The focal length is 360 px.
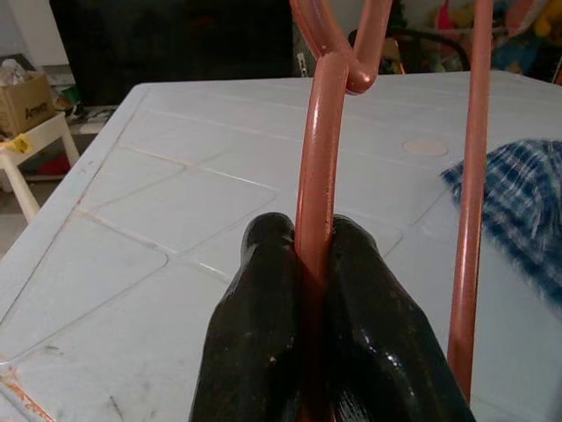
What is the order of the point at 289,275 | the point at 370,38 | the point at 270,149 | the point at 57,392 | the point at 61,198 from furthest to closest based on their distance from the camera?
the point at 270,149 → the point at 61,198 → the point at 57,392 → the point at 370,38 → the point at 289,275

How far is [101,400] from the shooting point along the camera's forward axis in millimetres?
163

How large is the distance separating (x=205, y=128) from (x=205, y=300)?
30.4 cm

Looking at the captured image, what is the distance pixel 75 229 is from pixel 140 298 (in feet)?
0.349

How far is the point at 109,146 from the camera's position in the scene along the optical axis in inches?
16.74

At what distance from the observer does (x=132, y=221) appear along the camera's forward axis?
0.286 meters

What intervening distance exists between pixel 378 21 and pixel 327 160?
5.2 centimetres

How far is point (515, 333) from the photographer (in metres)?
0.194

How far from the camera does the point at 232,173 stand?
356 millimetres

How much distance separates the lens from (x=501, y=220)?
27.4cm

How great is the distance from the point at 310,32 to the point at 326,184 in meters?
0.041

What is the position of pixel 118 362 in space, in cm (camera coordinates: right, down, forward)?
(-8.2, 7.6, 17.9)

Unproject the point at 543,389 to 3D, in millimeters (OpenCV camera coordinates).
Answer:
(121, 83, 167)

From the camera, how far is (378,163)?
37.2 centimetres

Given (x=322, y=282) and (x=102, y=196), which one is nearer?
(x=322, y=282)

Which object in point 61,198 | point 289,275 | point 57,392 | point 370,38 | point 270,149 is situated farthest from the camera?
point 270,149

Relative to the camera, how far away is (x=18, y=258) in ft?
0.822

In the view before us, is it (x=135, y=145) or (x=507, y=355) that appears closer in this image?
(x=507, y=355)

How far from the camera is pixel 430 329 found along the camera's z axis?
0.062 meters

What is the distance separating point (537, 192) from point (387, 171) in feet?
0.415

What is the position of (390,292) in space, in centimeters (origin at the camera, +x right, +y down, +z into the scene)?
(1.9, 1.4, 6.3)

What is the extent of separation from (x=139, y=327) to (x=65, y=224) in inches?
5.50
